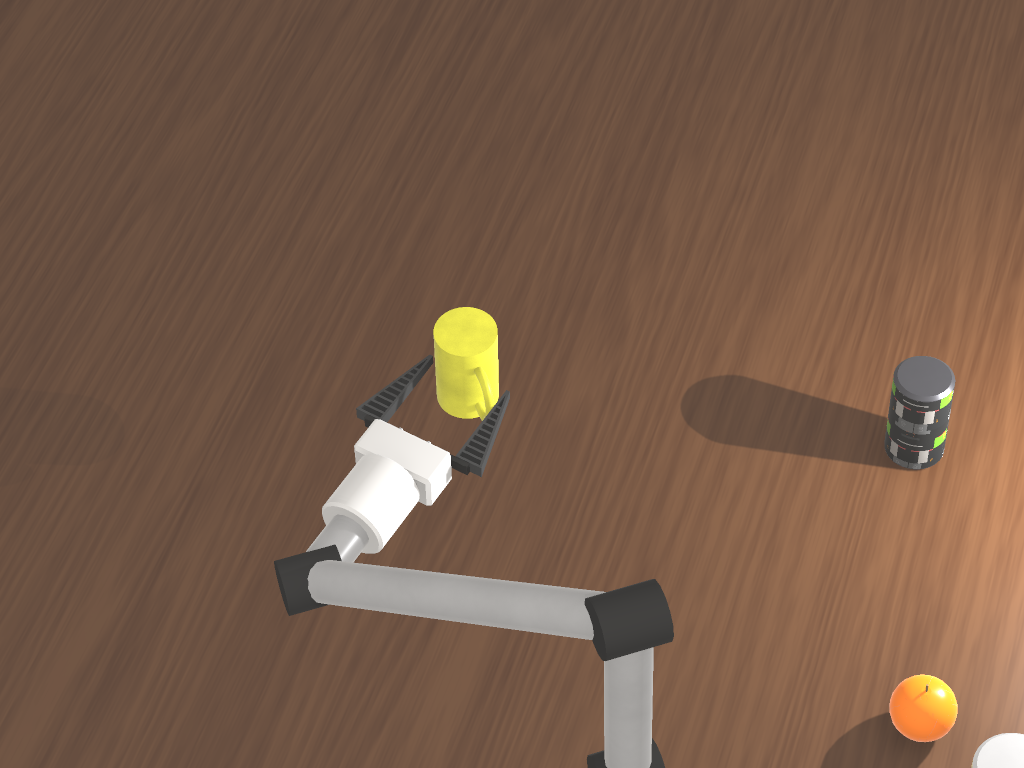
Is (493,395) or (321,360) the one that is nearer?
(493,395)

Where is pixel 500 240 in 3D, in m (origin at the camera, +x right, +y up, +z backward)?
(-0.014, 0.174, -2.916)

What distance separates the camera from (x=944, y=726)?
94.23 inches

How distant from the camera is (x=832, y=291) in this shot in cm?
284.3

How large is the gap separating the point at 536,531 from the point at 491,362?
0.210 metres

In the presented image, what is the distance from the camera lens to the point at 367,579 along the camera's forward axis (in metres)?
2.307

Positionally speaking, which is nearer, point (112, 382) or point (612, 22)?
point (112, 382)

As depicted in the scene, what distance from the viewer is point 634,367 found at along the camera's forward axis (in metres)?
2.774

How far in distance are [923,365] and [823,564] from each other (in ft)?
0.790

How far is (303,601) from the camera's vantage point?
236.9 centimetres

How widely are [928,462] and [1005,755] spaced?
0.394 meters

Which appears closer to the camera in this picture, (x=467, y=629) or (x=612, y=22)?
(x=467, y=629)

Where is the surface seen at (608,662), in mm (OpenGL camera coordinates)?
(85, -246, -2125)

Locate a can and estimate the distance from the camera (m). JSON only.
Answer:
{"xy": [919, 412], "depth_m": 2.585}

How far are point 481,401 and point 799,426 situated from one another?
0.383 meters

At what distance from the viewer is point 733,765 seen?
2418 mm

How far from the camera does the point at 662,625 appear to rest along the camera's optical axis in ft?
6.810

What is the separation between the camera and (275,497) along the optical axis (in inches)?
104.84
